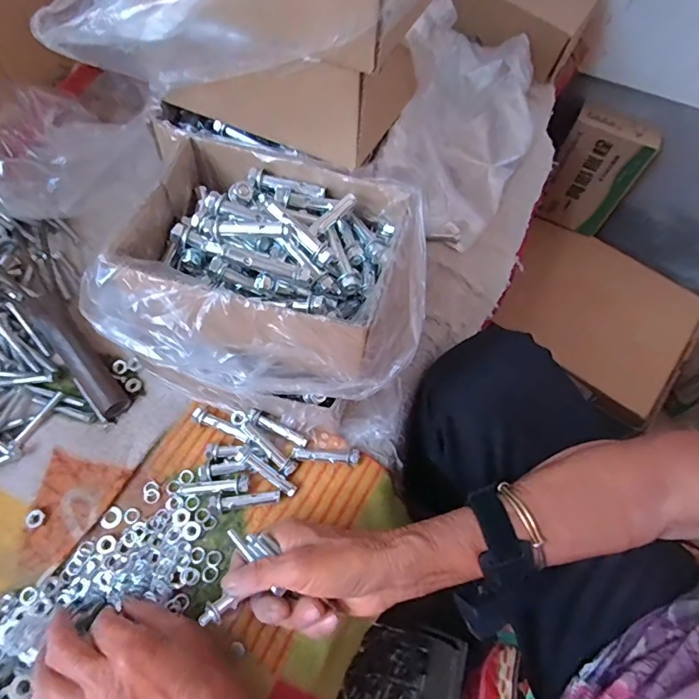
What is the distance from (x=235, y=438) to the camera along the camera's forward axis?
40.9 cm

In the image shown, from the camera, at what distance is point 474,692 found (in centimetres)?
55.7

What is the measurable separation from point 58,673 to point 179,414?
19.3cm

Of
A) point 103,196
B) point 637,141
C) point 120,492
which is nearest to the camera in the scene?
point 120,492

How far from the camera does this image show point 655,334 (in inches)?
31.90

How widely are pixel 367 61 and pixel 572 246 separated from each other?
0.737 m

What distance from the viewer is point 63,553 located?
366mm

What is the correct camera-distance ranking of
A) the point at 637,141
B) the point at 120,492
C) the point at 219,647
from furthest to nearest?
the point at 637,141 → the point at 120,492 → the point at 219,647

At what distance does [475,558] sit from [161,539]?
238 mm

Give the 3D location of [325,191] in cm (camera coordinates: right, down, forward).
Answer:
(-1.8, -11.7, 35.6)

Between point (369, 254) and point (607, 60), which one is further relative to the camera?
point (607, 60)

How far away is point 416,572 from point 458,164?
0.421 metres

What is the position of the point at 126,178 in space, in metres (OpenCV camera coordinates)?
(-0.237, -0.182, 0.510)

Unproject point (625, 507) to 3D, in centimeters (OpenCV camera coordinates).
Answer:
(18.9, 10.8, 32.8)

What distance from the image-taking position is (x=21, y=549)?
14.56 inches

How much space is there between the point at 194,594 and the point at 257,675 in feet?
0.240

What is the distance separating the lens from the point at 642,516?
12.94 inches

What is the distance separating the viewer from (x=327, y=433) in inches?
16.34

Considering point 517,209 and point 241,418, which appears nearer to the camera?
point 241,418

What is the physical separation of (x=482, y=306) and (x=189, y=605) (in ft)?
1.257

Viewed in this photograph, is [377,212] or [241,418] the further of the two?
[241,418]

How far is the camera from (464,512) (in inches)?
13.24

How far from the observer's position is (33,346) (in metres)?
0.437
